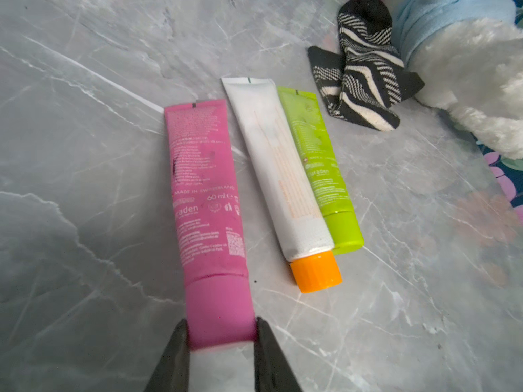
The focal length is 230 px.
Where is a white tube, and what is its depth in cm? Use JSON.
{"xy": [299, 223], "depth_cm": 14.7}
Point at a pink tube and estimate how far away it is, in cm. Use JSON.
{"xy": [220, 311], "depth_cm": 9.1}
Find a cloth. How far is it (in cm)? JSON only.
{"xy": [364, 81], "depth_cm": 25.2}
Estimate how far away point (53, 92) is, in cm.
14.4
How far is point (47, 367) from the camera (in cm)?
10.2
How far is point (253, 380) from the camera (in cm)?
13.0
